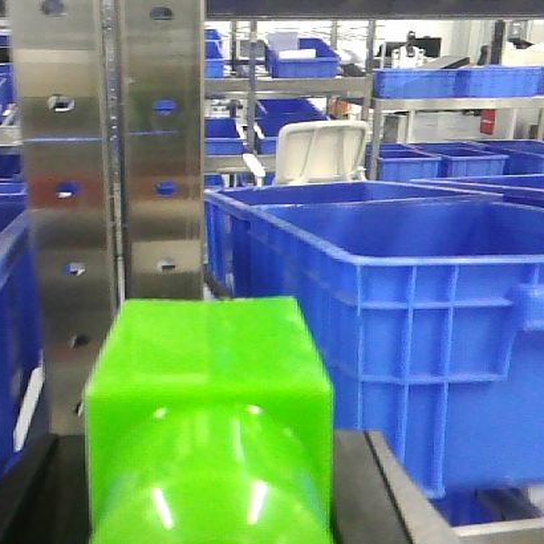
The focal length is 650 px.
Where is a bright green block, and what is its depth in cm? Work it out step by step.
Pixel: (210, 394)
Opposite edges: (89, 467), (331, 467)
Span in pixels = 331 − 89 = 242 px
True span ≈ 3.2 cm
Distance from the camera = focal length × true span ÷ span in pixels = 650 × 3.2 ÷ 242 = 8.6 cm
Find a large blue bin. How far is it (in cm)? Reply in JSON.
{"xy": [475, 324], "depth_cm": 39.9}
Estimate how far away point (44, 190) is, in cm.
36.6
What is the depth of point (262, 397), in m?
0.084
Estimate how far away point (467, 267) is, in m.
0.386
